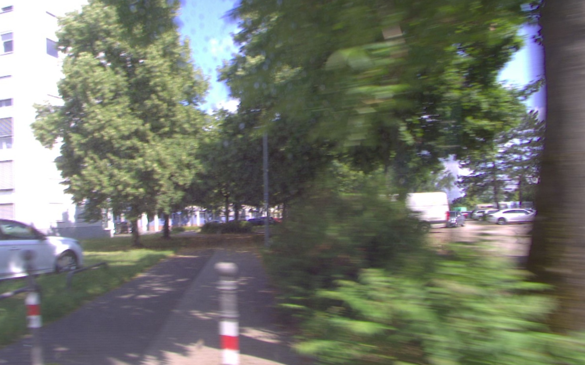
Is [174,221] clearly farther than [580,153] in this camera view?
Yes

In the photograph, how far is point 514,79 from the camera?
2.64m

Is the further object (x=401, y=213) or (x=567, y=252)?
(x=401, y=213)

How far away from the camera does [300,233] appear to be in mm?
4526

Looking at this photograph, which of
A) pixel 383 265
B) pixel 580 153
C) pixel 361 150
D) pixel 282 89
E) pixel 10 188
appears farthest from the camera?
pixel 10 188

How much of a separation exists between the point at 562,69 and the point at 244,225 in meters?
31.3

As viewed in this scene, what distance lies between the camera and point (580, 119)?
8.15 feet

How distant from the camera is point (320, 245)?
4.54 meters

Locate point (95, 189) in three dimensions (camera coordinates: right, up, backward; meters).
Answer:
(-8.18, -0.29, -15.62)

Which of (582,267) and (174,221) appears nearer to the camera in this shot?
(582,267)

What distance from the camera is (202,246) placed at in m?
16.0

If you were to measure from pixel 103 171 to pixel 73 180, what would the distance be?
4.11 feet

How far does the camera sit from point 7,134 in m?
28.5

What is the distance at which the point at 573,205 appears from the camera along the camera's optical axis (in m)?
2.37

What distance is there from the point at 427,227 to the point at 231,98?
2026mm

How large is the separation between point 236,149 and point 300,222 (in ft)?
40.3

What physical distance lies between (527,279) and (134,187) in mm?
13036

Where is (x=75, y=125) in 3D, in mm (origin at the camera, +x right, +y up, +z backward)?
(-9043, 2304, -15733)

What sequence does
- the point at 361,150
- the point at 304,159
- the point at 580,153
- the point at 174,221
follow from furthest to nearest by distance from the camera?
the point at 174,221
the point at 361,150
the point at 304,159
the point at 580,153

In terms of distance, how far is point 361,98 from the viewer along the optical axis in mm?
3216

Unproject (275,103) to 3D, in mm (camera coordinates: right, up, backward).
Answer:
(-130, 561, -2910)

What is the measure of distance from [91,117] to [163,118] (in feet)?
19.7

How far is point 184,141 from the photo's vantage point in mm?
18610
